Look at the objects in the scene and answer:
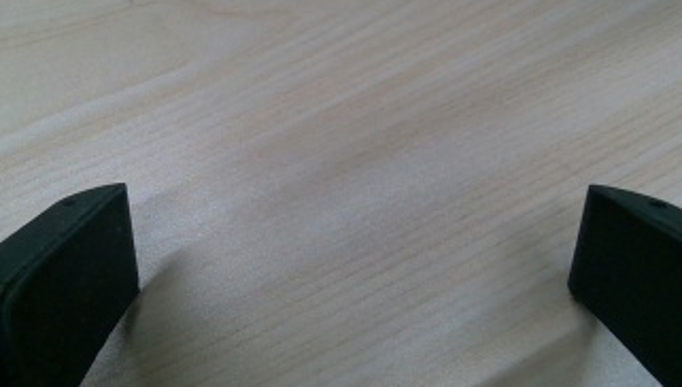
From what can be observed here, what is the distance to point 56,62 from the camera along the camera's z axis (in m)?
0.129

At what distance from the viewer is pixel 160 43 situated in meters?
0.132

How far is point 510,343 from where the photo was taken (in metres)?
0.101

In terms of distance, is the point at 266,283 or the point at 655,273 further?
the point at 266,283

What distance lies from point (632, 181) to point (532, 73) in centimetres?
3.8

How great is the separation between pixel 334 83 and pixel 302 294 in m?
0.058

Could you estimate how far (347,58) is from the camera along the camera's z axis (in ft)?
0.430

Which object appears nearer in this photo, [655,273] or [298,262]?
[655,273]

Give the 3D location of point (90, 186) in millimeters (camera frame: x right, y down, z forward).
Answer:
(-64, -2, 114)

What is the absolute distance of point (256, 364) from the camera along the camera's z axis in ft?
0.322

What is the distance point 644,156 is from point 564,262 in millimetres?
38

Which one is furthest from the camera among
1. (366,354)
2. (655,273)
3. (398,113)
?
(398,113)

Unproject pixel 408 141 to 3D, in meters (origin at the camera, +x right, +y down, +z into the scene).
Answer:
(0.017, -0.014, 0.121)

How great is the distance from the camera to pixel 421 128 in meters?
0.122

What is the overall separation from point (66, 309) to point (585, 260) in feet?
0.292

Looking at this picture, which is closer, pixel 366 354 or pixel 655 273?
pixel 655 273

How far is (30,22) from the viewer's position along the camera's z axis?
13.4 centimetres

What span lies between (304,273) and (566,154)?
0.238ft

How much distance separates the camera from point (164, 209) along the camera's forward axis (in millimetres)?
112

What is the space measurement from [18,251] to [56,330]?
0.012 metres

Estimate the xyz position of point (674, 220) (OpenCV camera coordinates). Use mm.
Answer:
(53, 4, 77)

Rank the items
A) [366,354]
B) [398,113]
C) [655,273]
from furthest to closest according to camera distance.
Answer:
[398,113] → [366,354] → [655,273]

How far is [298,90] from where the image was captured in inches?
4.98
